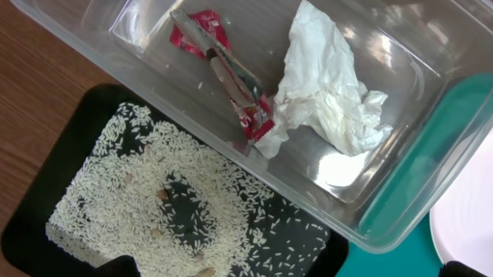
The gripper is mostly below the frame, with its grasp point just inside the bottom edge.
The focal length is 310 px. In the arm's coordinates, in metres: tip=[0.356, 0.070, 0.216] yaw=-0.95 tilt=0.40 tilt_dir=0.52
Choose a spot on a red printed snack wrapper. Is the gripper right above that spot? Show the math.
Red printed snack wrapper: pixel (255, 120)
Going straight down, the gripper lands at: (280, 184)
Gap right in the picture: about -0.023 m
Gap up in the picture: about 0.061 m
Picture right, in the arm's axes = (cos(yaw), sin(yaw)) = (cos(-0.95), sin(-0.95)) = (0.582, -0.813)
Picture up, in the arm's axes = (-sin(yaw), cos(yaw)) = (0.813, 0.582)
Move = gap right * picture right + gap up * picture up = -0.023 * (0.582, -0.813) + 0.061 * (0.813, 0.582) = (0.036, 0.054) m
Target = tip + move = (0.356, 0.070) + (0.036, 0.054) = (0.392, 0.124) m
Distance to move = sqrt(0.036^2 + 0.054^2) = 0.065 m
Lined up (within 0.02 m)? 0.065 >= 0.02, so no
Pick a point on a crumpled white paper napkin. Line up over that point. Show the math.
Crumpled white paper napkin: pixel (328, 96)
Going straight down, the gripper lands at: (280, 184)
Gap right in the picture: about 0.040 m
Gap up in the picture: about 0.081 m
Picture right, in the arm's axes = (cos(yaw), sin(yaw)) = (cos(-0.95), sin(-0.95)) = (0.582, -0.813)
Picture up, in the arm's axes = (-sin(yaw), cos(yaw)) = (0.813, 0.582)
Move = gap right * picture right + gap up * picture up = 0.040 * (0.582, -0.813) + 0.081 * (0.813, 0.582) = (0.089, 0.015) m
Target = tip + move = (0.356, 0.070) + (0.089, 0.015) = (0.445, 0.085) m
Distance to move = sqrt(0.089^2 + 0.015^2) = 0.090 m
Lined up before the move (within 0.02 m)? 0.090 >= 0.02, so no
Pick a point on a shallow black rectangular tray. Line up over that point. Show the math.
Shallow black rectangular tray: pixel (51, 182)
Going straight down, the gripper lands at: (280, 184)
Gap right in the picture: about -0.220 m
Gap up in the picture: about 0.002 m
Picture right, in the arm's axes = (cos(yaw), sin(yaw)) = (cos(-0.95), sin(-0.95)) = (0.582, -0.813)
Picture up, in the arm's axes = (-sin(yaw), cos(yaw)) = (0.813, 0.582)
Move = gap right * picture right + gap up * picture up = -0.220 * (0.582, -0.813) + 0.002 * (0.813, 0.582) = (-0.126, 0.180) m
Target = tip + move = (0.356, 0.070) + (-0.126, 0.180) = (0.230, 0.250) m
Distance to move = sqrt((-0.126)^2 + 0.180^2) = 0.220 m
Lined up before the move (within 0.02 m)? 0.220 >= 0.02, so no
